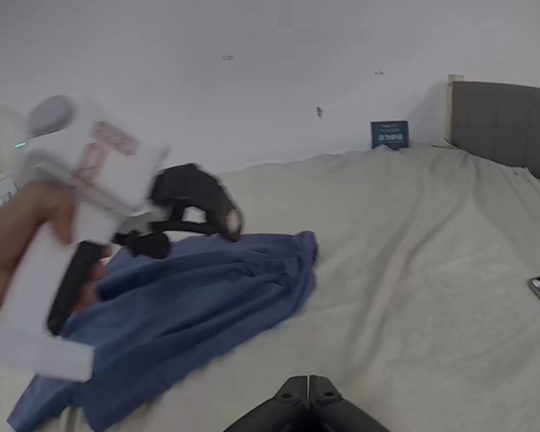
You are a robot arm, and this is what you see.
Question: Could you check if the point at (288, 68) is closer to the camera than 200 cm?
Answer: yes

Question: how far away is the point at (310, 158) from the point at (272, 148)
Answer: roughly 21.4 cm

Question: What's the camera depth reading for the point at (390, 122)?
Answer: roughly 111.9 cm

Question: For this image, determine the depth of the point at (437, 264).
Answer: roughly 36.0 cm

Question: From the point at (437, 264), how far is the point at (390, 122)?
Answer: roughly 94.8 cm

